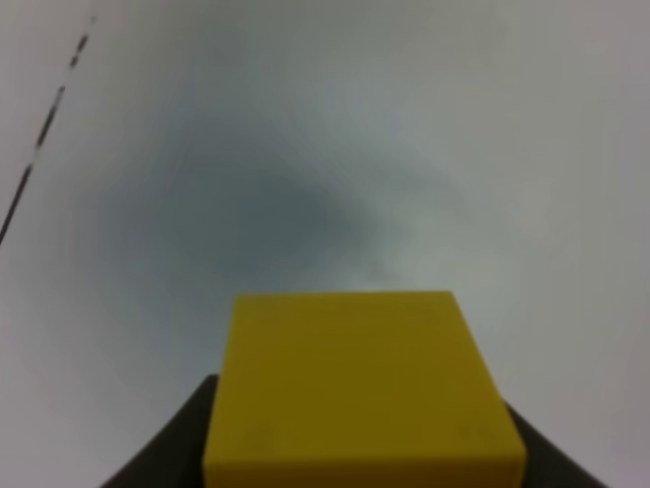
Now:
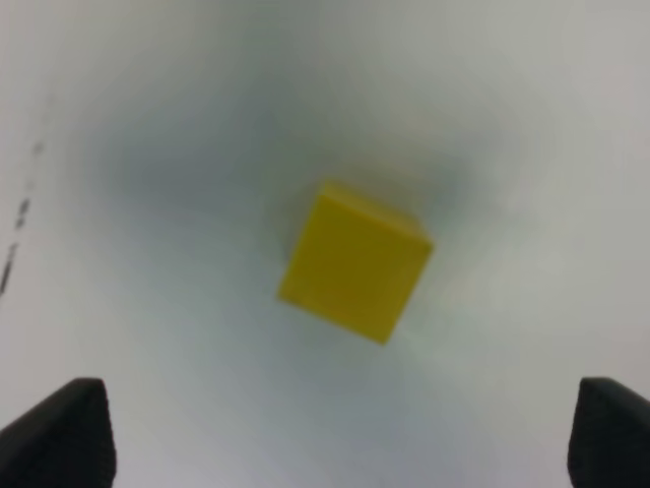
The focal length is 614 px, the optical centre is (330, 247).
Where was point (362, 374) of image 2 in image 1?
[398, 223]
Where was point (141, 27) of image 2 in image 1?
out of view
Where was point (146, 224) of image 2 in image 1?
[176, 58]
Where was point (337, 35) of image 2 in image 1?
out of view
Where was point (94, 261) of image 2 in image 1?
[118, 103]
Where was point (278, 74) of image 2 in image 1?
out of view
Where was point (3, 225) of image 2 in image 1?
[18, 62]
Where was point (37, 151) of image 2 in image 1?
out of view
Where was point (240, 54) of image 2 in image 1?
out of view
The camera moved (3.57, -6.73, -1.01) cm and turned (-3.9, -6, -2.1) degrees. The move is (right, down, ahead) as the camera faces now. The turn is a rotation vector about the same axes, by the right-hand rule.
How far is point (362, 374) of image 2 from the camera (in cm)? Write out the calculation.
In image 1: (398, 223)
Lens distortion: small
Without the rotation = (398, 223) rotated by (3.9, 6, 2.1) degrees = (466, 184)
Disparity in y = 184 - 374 = -190 px
Pixels from centre = 184 - 247 = -63 px
Depth = (focal length · move down - pixels from centre · move ahead) / disparity = (614 · (-6.73) - (-63) · (-1.01)) / (-190) = (-4132.22 - 63.63) / (-190) = -4195.85 / (-190) = 22.1 cm
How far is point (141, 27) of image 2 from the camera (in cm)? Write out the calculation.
In image 1: out of view, so can't triangulate
Depth by eye ≈ 18.7 cm
